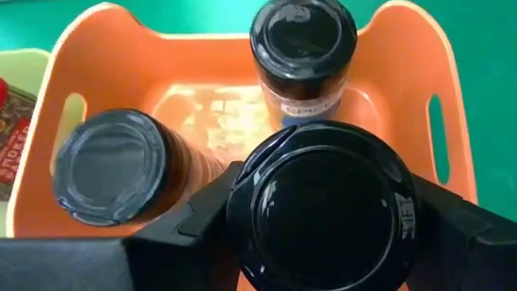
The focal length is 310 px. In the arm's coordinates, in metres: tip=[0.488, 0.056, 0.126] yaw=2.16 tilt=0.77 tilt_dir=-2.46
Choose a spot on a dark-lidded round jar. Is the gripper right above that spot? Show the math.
Dark-lidded round jar: at (321, 218)
Spot straight below the gripper: (312, 177)
Offset right in the image ≈ 0.002 m
Offset up in the image ≈ -0.019 m
Image right, in the arm's axes = (cos(yaw), sin(yaw)) = (cos(2.16), sin(2.16)) = (-0.556, 0.831)
Image up, in the arm's axes = (-sin(yaw), cos(yaw)) = (-0.831, -0.556)
Move = offset right * image right + offset up * image up = 0.002 * (-0.556, 0.831) + (-0.019) * (-0.831, -0.556) = (0.015, 0.012) m
New position = tip + move = (0.488, 0.056) + (0.015, 0.012) = (0.503, 0.068) m
Length of the move = sqrt(0.015^2 + 0.012^2) = 0.019 m
Lined up (within 0.02 m)? 0.019 < 0.02, so yes
